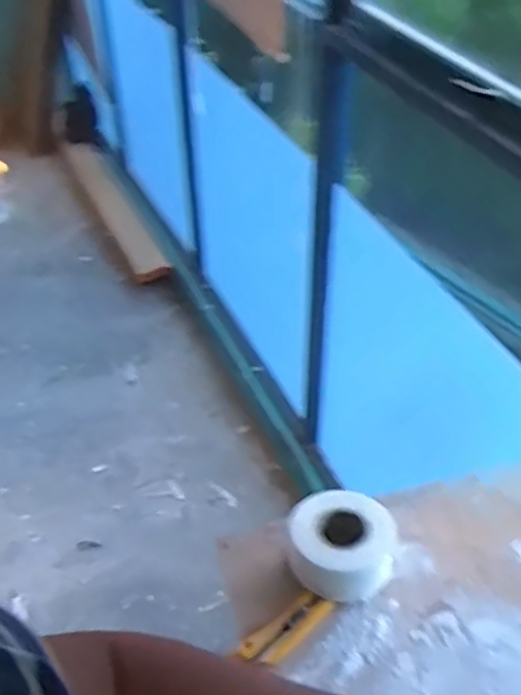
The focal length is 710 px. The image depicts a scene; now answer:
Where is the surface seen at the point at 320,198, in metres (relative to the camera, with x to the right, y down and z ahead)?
(0.212, -0.528, 2.565)

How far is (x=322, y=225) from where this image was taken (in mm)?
2729

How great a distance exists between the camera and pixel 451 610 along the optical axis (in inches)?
28.26

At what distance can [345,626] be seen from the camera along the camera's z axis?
2.333 ft

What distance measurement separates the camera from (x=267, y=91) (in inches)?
104.89

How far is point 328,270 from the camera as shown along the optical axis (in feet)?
9.345

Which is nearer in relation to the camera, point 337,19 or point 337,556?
point 337,556

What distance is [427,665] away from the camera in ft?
2.241

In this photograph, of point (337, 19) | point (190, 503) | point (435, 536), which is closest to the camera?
point (435, 536)

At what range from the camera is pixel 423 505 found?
0.818 metres

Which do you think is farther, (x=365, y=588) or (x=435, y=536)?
(x=435, y=536)

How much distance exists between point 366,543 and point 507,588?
168 mm

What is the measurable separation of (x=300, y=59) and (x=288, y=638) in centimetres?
186.6

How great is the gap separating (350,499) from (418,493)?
0.100 m

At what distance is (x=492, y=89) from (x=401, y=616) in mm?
1042

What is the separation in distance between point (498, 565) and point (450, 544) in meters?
0.055

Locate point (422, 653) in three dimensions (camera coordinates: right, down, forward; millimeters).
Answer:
(161, 304, 692)

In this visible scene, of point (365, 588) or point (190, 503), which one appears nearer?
point (365, 588)

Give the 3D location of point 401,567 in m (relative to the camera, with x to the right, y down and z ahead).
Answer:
(0.153, 0.239, 0.757)

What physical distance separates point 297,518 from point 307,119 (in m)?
1.855

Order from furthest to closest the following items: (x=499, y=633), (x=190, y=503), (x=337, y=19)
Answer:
(x=190, y=503) → (x=337, y=19) → (x=499, y=633)

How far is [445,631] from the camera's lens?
0.703 metres

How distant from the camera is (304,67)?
2.188 m
